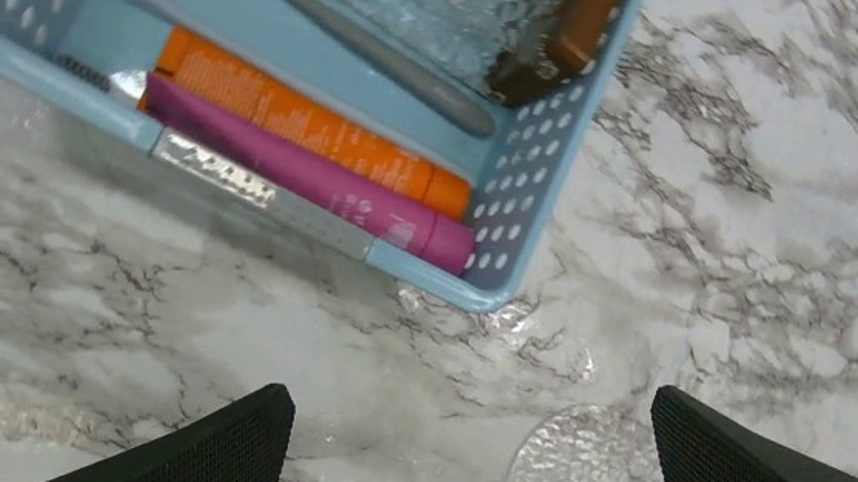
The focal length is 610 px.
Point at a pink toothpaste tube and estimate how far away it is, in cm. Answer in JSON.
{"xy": [385, 214], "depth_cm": 27.0}
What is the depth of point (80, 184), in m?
0.258
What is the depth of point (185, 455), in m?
0.101
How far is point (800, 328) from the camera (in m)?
0.476
